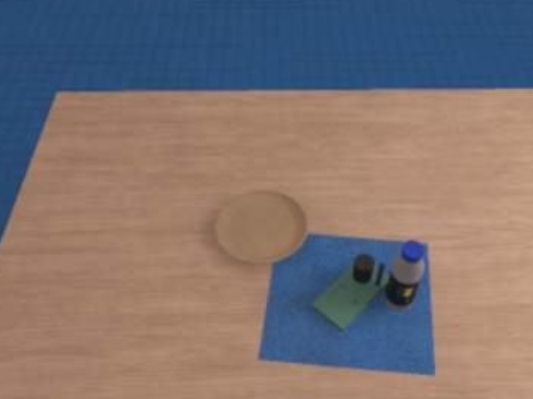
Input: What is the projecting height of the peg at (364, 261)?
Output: 1.5 in
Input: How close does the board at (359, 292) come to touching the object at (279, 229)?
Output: 3.2 in
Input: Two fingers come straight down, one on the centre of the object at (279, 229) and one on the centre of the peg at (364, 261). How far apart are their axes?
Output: 7.4 in
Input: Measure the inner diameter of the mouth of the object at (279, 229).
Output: 5.8 in
